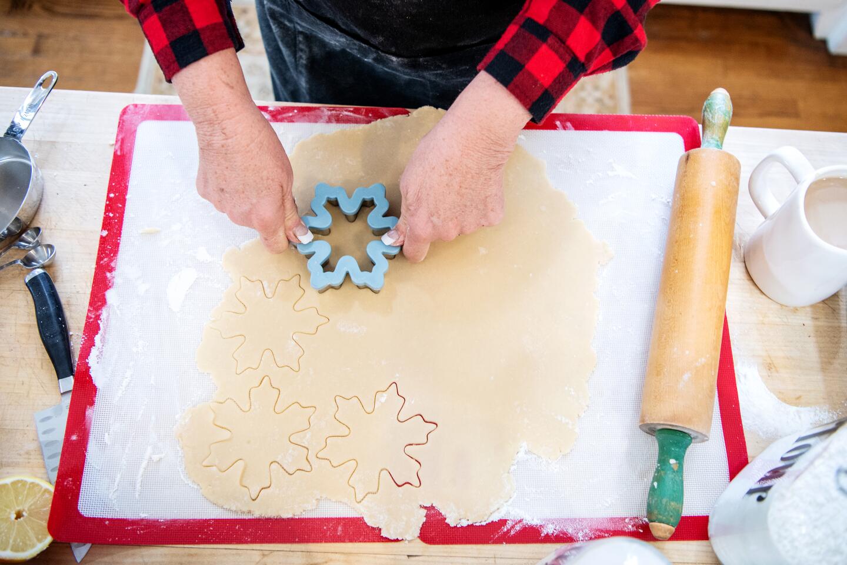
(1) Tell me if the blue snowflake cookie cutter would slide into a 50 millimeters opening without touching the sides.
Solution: no
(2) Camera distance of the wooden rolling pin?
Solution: 660 millimeters
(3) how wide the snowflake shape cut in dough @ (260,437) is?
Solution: 89 millimeters
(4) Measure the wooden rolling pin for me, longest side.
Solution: 390 millimeters
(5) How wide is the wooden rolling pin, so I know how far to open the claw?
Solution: 56 millimeters
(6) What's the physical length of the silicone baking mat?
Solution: 580 millimeters
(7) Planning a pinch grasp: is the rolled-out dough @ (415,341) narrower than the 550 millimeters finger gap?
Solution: yes
